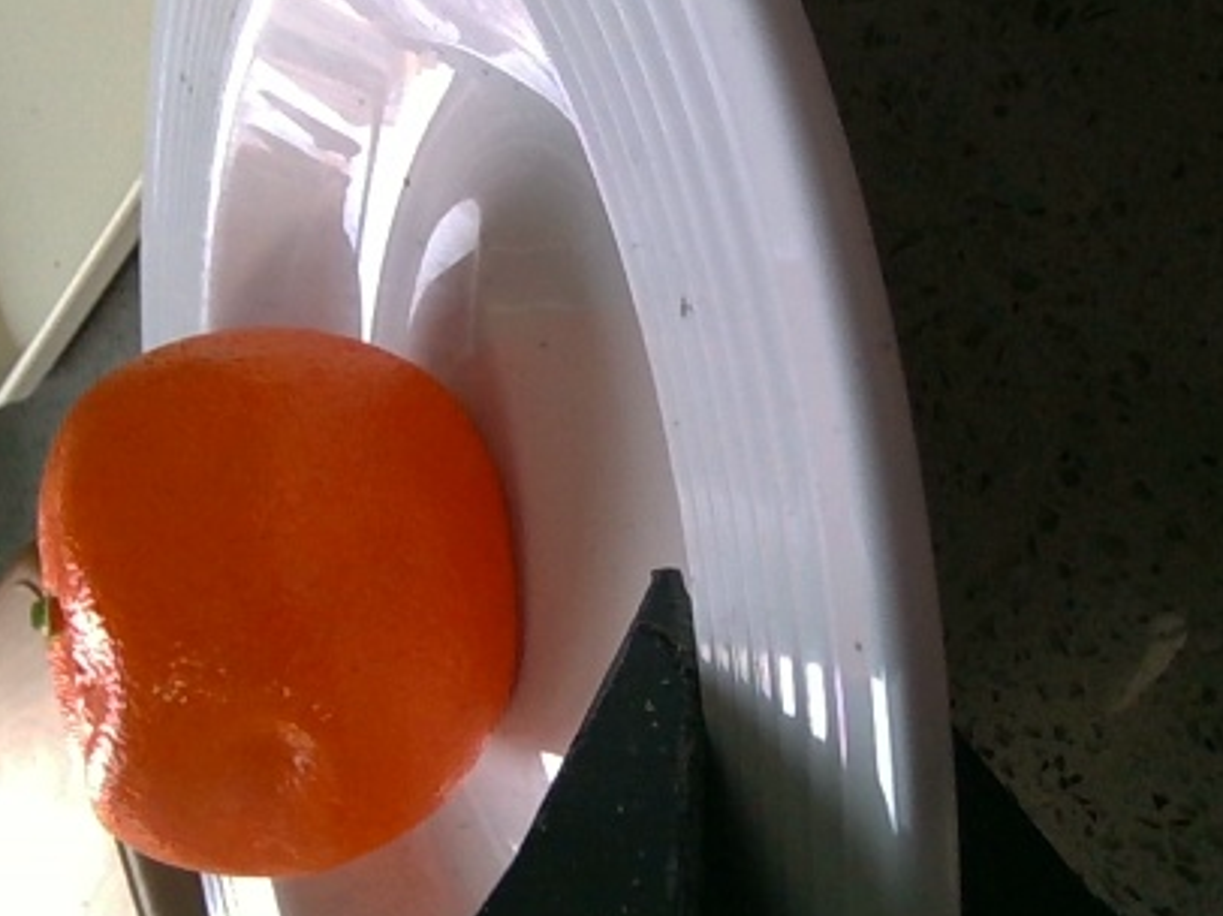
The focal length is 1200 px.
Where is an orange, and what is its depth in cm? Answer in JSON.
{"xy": [278, 577], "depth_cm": 13.5}
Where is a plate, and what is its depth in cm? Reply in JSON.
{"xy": [492, 119], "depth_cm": 15.1}
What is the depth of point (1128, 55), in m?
0.115
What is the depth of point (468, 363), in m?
0.161
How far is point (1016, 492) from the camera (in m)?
0.129
